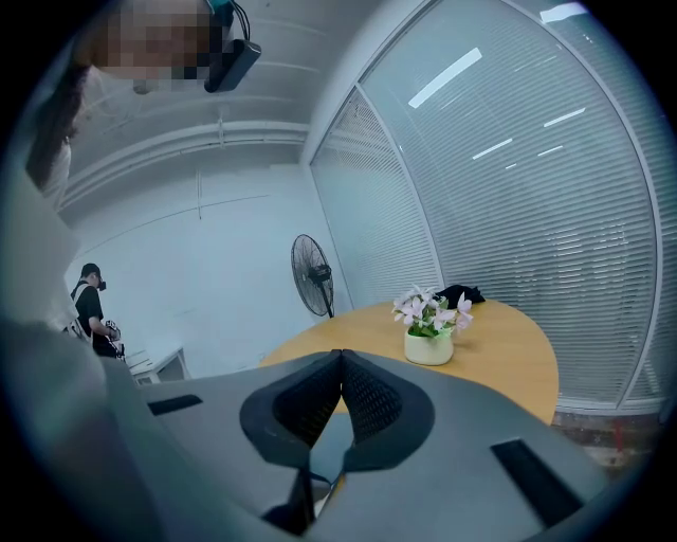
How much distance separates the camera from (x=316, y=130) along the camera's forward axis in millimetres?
1460

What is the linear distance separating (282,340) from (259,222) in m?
1.377

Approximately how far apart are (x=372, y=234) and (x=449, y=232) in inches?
23.58

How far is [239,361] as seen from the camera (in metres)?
1.429

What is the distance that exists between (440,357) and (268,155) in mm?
2685

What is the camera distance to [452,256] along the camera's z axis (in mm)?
752

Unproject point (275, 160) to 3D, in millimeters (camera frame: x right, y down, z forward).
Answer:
(-902, -1534, 1874)

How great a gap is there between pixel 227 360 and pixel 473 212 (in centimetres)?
236.1

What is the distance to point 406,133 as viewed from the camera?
0.737 meters

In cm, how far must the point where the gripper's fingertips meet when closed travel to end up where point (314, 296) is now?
151.7

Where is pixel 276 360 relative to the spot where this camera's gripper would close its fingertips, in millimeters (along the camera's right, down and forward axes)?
(-256, 320, 476)

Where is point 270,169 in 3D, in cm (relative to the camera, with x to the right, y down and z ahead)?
(-93.8, -134.6, 182.7)

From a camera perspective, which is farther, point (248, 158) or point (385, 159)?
point (248, 158)

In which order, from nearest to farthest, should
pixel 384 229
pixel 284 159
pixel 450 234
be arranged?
pixel 450 234 < pixel 384 229 < pixel 284 159

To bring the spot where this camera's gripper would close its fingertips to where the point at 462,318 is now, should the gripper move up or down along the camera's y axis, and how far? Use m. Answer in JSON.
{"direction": "down", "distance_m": 0.051}

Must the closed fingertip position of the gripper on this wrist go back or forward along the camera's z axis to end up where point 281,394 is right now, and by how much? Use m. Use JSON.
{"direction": "back", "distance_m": 0.044}

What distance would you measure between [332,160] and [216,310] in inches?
77.09

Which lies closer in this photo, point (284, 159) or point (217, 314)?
point (217, 314)

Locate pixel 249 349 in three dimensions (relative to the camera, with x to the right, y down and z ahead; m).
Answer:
(-0.993, 0.868, 1.492)

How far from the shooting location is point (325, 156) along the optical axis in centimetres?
149.6

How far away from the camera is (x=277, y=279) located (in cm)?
171.0

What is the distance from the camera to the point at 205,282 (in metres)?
1.387

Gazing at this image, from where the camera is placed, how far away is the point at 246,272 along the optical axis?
1584 mm

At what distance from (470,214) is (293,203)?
185.6cm

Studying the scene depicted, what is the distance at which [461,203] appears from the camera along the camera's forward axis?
63.7cm

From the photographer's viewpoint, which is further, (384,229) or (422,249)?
(384,229)

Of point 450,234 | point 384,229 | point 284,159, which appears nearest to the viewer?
point 450,234
